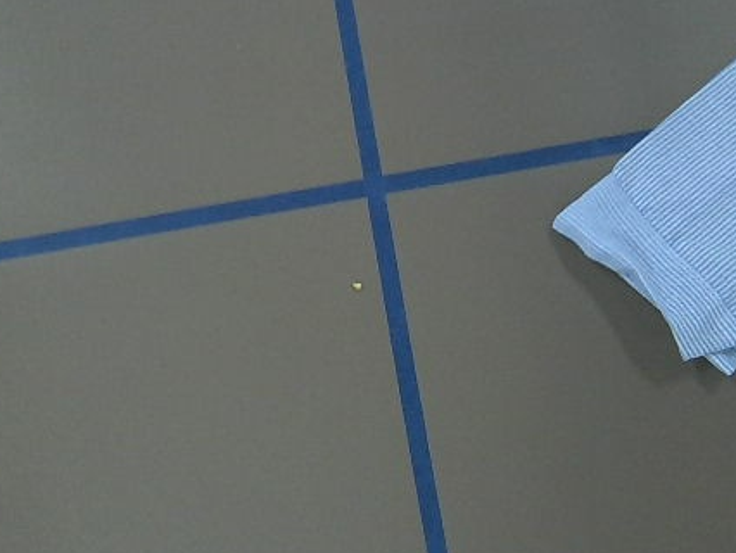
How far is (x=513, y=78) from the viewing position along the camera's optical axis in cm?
42.7

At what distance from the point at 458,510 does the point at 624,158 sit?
7.93 inches

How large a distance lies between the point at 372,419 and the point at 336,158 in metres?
0.138

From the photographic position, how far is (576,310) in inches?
16.32

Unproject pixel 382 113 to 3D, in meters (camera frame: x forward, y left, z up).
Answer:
(0.428, -0.008, 0.088)

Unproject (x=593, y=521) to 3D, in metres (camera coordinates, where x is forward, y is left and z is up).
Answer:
(0.403, -0.113, -0.122)

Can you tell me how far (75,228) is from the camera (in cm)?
42.7

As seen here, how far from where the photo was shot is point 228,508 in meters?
0.411

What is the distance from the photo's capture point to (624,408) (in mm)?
409

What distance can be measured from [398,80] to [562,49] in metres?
0.090

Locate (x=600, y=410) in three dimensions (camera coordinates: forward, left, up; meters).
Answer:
(0.409, -0.118, -0.068)

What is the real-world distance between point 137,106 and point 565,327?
0.839 ft

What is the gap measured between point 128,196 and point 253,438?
14.3 centimetres

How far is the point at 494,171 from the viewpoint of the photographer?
42.3 centimetres

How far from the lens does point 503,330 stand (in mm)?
414

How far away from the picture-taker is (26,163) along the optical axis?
0.432m

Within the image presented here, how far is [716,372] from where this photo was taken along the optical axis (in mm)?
409

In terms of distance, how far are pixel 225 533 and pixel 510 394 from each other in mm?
159
